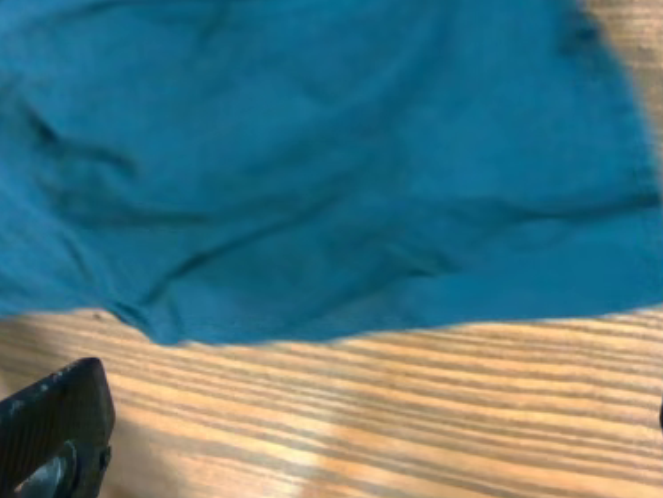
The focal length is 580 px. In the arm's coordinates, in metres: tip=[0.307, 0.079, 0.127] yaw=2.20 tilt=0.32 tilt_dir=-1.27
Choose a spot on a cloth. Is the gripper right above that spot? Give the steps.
Cloth: at (237, 111)
Going straight down, the gripper lands at: (510, 161)
Gap right in the image ≈ -0.118 m
Gap up in the image ≈ 0.012 m
Image right, in the arm's axes = (cos(yaw), sin(yaw)) = (cos(2.20), sin(2.20)) = (-0.589, 0.808)
Image up, in the arm's axes = (-sin(yaw), cos(yaw)) = (-0.808, -0.589)
Move = gap right × image right + gap up × image up = -0.118 × (-0.589, 0.808) + 0.012 × (-0.808, -0.589) = (0.060, -0.102) m
New position = tip + move = (0.307, 0.079) + (0.060, -0.102) = (0.367, -0.023) m
Distance to move = √(0.060² + (-0.102)²) = 0.118 m
Lined up (within 0.02 m)? 0.118 ≥ 0.02, so no
